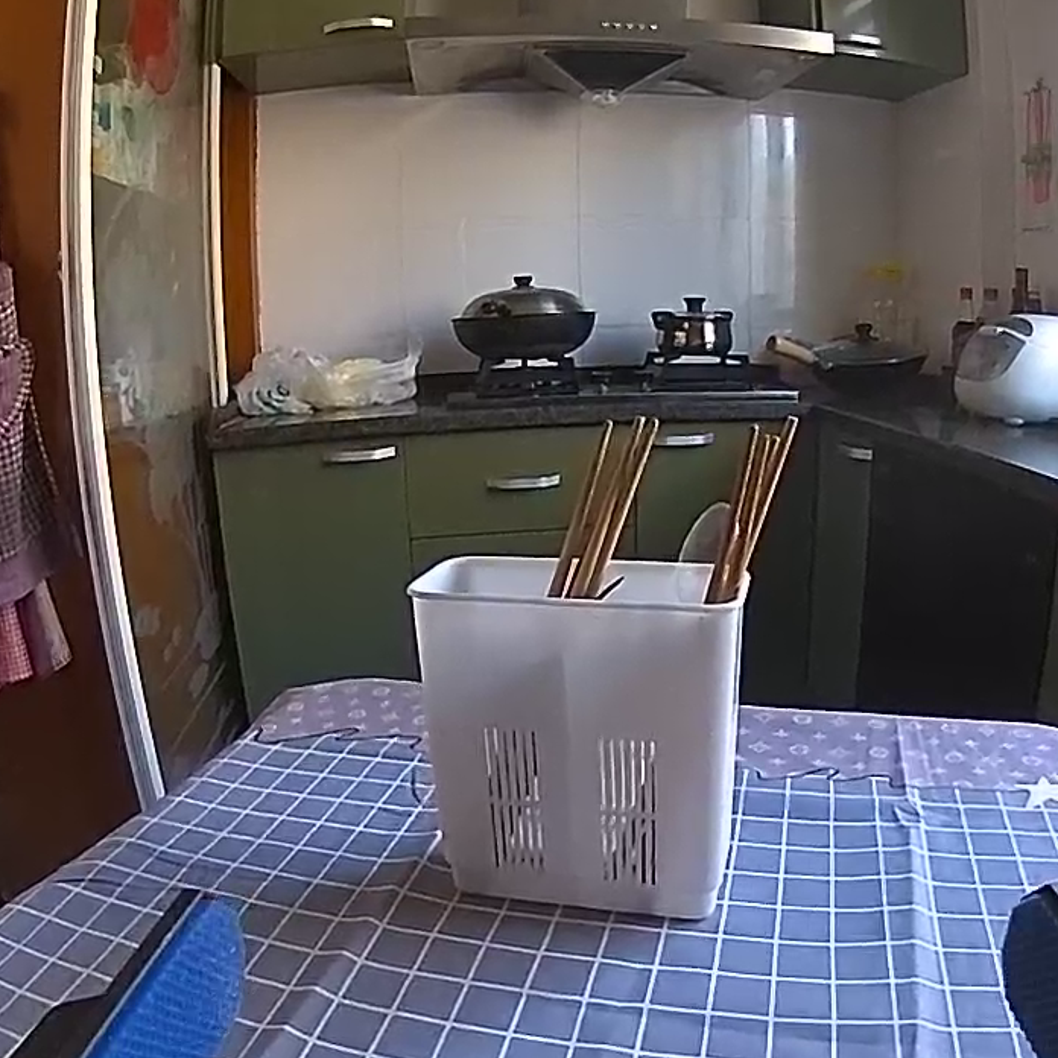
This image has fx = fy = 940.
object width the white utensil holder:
139mm
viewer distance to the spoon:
426mm
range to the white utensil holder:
404mm
